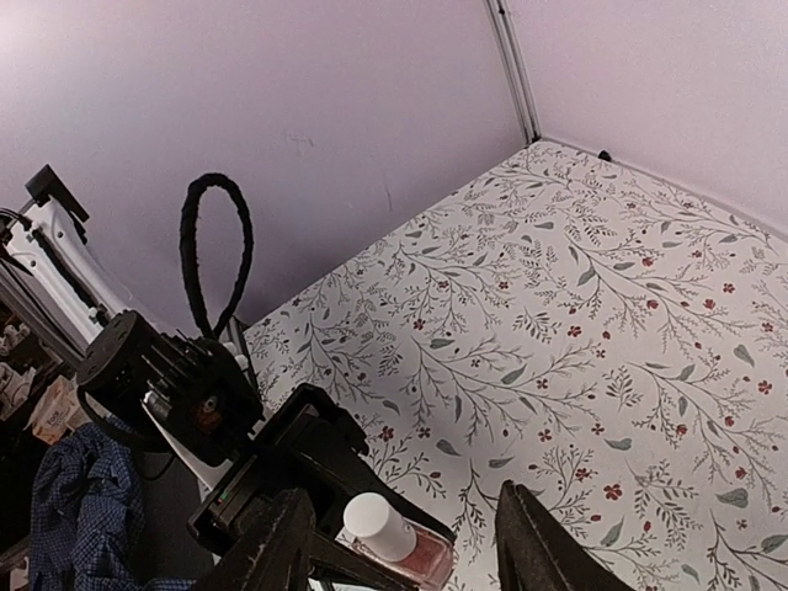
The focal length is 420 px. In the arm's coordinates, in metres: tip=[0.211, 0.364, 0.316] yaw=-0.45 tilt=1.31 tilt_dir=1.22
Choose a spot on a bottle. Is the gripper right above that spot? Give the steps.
Bottle: at (392, 541)
Where the gripper would land: below the picture
Error right in the picture ~ -0.019 m
Error up in the picture ~ 0.003 m
Picture right, in the arm's axes = (cos(yaw), sin(yaw)) = (cos(-0.45), sin(-0.45)) = (0.900, -0.435)
Picture up, in the arm's axes = (-sin(yaw), cos(yaw)) = (0.435, 0.900)
Move = error right * picture right + error up * picture up = -0.019 * (0.900, -0.435) + 0.003 * (0.435, 0.900) = (-0.016, 0.011) m
New position = tip + move = (0.211, 0.364) + (-0.016, 0.011) = (0.195, 0.375) m
Distance to move = sqrt((-0.016)**2 + 0.011**2) = 0.019 m
Lined up (within 0.02 m)? 0.019 < 0.02, so yes
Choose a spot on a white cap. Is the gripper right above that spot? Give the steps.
White cap: at (373, 520)
Where the gripper would land: below the picture
Error right in the picture ~ -0.020 m
Error up in the picture ~ 0.008 m
Picture right, in the arm's axes = (cos(yaw), sin(yaw)) = (cos(-0.45), sin(-0.45)) = (0.900, -0.435)
Picture up, in the arm's axes = (-sin(yaw), cos(yaw)) = (0.435, 0.900)
Move = error right * picture right + error up * picture up = -0.020 * (0.900, -0.435) + 0.008 * (0.435, 0.900) = (-0.015, 0.016) m
New position = tip + move = (0.211, 0.364) + (-0.015, 0.016) = (0.196, 0.380) m
Distance to move = sqrt((-0.015)**2 + 0.016**2) = 0.022 m
Lined up (within 0.02 m)? 0.022 >= 0.02, so no
